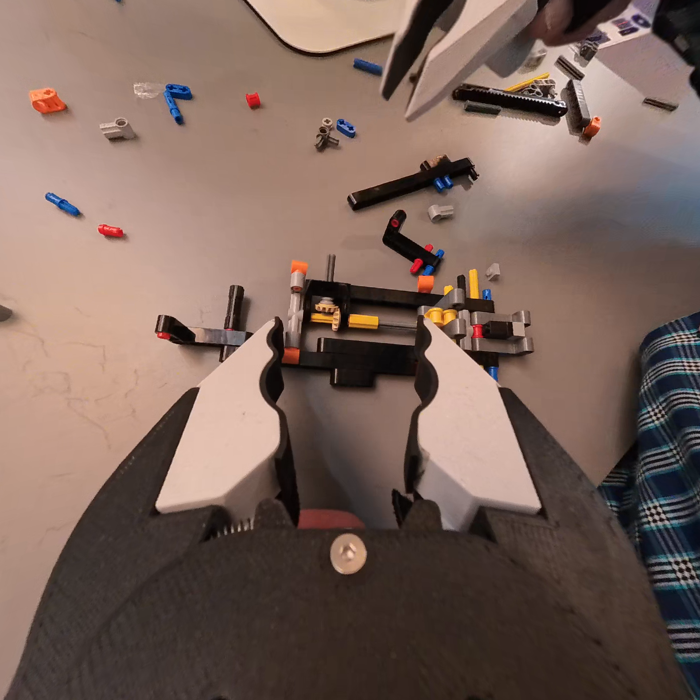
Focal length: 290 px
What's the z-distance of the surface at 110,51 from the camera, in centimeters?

Roughly 20.5 centimeters.

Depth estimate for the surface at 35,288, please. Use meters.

The camera is 0.150 meters from the surface at 35,288.

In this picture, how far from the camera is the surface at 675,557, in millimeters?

123 millimeters or so.

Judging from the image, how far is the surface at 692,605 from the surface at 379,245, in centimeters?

Somewhere around 21.6 centimeters.

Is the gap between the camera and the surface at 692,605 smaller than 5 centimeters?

No.

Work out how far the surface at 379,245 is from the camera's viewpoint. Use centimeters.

Around 18.9 centimeters.

